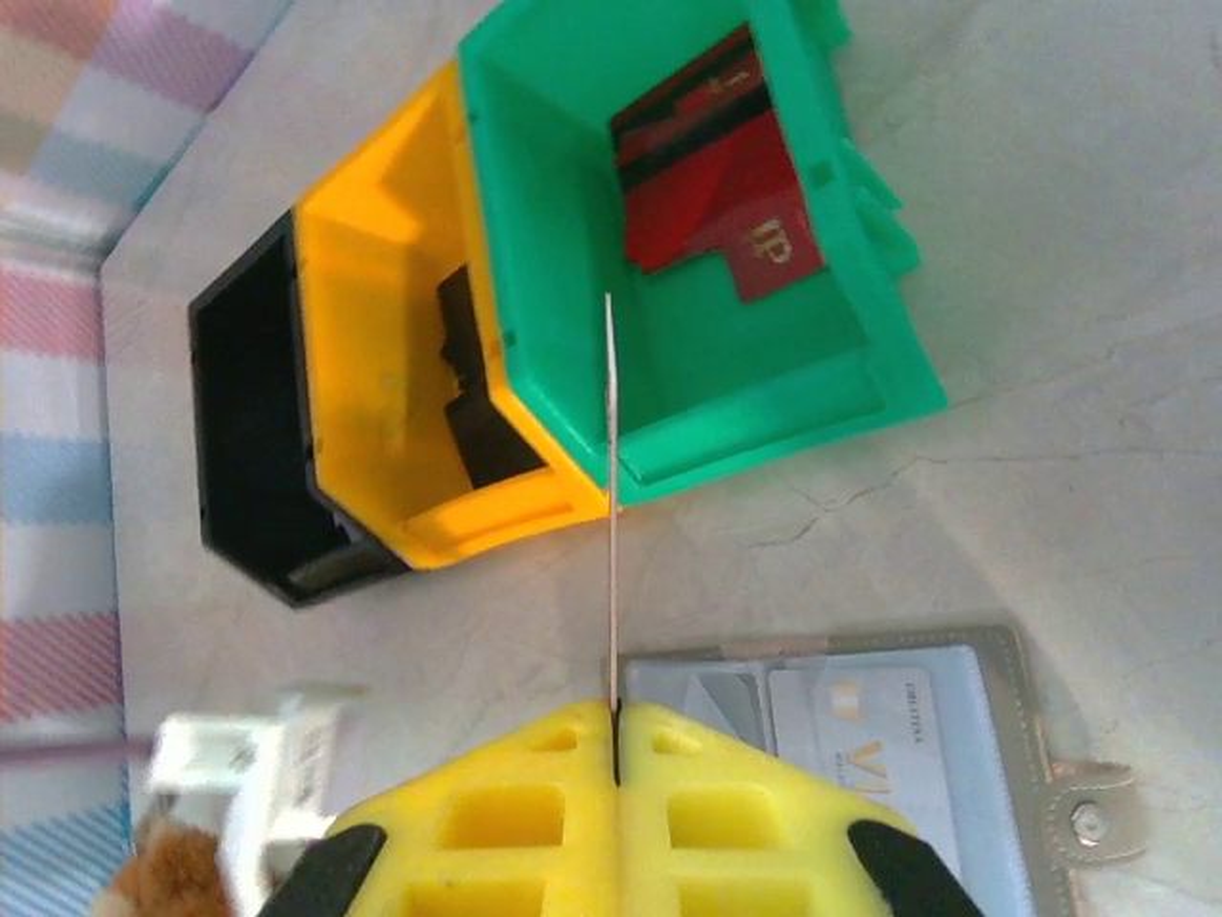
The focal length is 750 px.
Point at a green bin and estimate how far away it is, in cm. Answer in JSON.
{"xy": [808, 335], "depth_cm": 26.6}
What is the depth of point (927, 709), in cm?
22.9
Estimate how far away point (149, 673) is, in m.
0.625
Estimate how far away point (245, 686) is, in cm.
51.7
